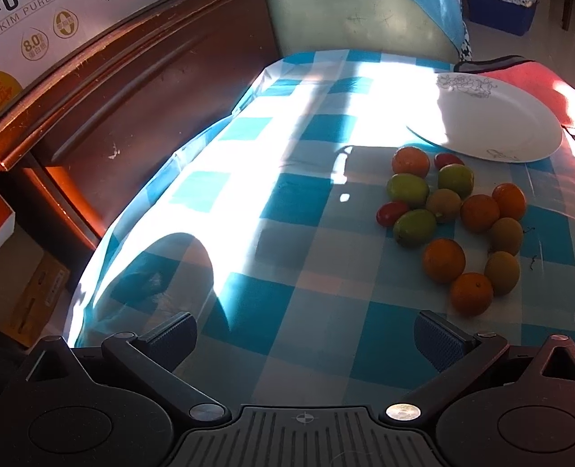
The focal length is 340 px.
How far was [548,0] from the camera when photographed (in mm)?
1728

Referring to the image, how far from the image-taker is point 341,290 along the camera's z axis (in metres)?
0.24

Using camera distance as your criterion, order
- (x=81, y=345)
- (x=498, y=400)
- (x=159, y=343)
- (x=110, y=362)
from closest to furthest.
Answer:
(x=498, y=400), (x=110, y=362), (x=159, y=343), (x=81, y=345)

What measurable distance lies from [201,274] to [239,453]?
23.4cm

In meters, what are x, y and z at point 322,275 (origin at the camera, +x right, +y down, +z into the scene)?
(0.026, 0.031, 0.249)

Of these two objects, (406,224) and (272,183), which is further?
(272,183)

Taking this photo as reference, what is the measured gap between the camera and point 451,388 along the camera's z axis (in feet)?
0.21

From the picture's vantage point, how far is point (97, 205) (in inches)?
11.19

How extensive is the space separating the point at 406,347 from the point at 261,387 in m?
0.10

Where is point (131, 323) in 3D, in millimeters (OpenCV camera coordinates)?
(-134, 77, 258)

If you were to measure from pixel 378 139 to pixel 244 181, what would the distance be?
0.15m

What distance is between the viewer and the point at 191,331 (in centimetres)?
12.9

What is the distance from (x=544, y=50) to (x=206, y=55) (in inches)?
67.39

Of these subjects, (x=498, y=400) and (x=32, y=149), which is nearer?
(x=498, y=400)

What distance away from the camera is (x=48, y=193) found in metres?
0.24

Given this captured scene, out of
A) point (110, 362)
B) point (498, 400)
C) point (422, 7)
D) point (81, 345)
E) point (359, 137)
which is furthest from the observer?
point (422, 7)

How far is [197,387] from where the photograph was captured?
0.21 m

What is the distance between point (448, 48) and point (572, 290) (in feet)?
1.38

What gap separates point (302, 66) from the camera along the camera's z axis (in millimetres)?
505

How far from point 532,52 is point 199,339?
176.3 cm

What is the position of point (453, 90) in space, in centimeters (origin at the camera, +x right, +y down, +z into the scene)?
(21.5, -18.9, 37.1)

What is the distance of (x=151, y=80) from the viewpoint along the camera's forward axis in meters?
0.30
